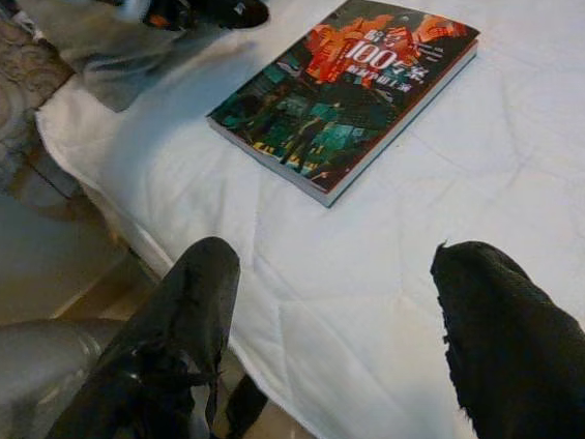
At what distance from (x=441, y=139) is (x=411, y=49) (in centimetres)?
9.3

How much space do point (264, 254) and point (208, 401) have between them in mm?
226

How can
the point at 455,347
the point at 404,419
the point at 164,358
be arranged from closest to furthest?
the point at 164,358 < the point at 455,347 < the point at 404,419

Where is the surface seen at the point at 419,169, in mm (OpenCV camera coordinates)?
(90, -35, 295)

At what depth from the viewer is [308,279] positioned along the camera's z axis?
0.925 feet

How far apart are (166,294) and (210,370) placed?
1.6 centimetres

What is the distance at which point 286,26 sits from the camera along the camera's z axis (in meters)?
0.401

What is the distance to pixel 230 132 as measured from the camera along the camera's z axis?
0.345 m

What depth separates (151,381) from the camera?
0.062 m

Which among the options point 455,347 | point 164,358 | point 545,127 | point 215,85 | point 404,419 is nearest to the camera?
point 164,358

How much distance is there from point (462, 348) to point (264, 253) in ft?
0.727

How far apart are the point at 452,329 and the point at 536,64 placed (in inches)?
12.46

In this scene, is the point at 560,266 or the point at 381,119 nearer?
the point at 560,266

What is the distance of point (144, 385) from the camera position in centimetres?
6.1

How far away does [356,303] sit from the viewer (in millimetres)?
265

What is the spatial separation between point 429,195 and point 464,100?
9.1 centimetres

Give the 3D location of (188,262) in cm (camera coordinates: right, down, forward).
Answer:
(-2.1, 0.9, 8.8)

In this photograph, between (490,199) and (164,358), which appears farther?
(490,199)

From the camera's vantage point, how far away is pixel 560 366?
0.198 feet

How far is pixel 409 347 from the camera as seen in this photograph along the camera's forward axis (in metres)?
0.246

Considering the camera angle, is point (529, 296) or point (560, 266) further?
point (560, 266)

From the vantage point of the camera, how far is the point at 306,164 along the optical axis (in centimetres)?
30.7

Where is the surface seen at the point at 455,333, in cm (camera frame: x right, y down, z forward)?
(3.5, 2.5, 9.0)
